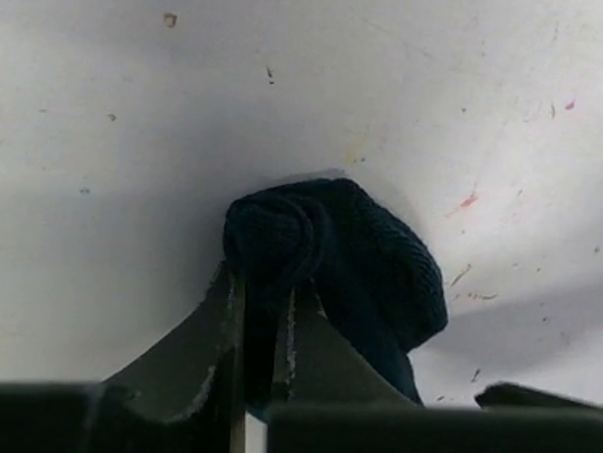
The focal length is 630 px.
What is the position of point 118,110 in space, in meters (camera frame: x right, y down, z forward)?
(-0.038, -0.024, 0.129)

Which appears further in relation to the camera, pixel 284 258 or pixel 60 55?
pixel 284 258

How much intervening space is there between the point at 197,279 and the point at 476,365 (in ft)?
0.396

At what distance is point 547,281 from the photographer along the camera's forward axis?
22.5 centimetres

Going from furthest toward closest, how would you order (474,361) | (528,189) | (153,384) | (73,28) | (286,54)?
(474,361) > (528,189) > (286,54) > (73,28) > (153,384)

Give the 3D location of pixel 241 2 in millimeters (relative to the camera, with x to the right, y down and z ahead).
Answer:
(-13, -46, 129)

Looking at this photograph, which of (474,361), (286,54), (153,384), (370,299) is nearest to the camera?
(153,384)

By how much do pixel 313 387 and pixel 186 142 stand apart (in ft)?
0.250

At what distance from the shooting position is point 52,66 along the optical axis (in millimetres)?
119

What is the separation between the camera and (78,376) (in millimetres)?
156

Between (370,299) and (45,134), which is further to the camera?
(370,299)

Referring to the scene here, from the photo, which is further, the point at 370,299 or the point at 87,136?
the point at 370,299

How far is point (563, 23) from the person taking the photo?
0.557 ft

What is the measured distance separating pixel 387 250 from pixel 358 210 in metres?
0.013

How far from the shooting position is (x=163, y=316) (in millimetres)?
159

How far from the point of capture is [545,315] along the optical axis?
235 mm

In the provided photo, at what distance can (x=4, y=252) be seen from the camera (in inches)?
5.22

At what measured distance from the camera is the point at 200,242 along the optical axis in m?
0.153

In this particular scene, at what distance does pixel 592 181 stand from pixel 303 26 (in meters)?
0.123

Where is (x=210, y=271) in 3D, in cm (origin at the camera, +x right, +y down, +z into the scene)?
(-2.3, 1.1, 15.9)

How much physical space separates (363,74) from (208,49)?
4.0 centimetres

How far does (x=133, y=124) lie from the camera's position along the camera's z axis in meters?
0.132
